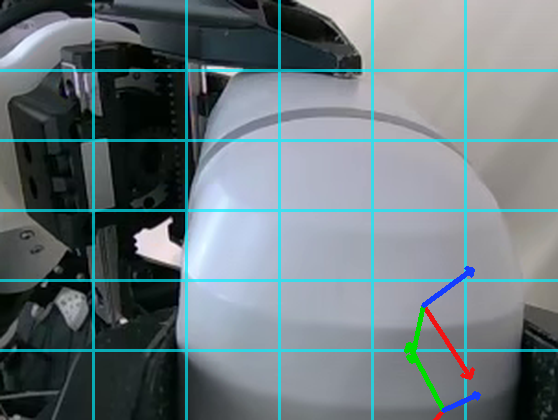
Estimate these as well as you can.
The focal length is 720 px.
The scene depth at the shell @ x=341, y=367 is 2.9 inches.
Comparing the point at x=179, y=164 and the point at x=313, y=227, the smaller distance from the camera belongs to the point at x=313, y=227.
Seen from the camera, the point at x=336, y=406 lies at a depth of 2.9 inches.
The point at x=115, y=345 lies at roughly 3.1 inches from the camera.
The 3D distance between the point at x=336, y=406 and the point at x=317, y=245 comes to 0.7 inches.
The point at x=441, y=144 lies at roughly 3.7 inches from the camera.
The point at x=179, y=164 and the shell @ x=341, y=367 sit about 4.7 inches from each other.
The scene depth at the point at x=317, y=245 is 3.1 inches.
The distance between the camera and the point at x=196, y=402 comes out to 3.2 inches.
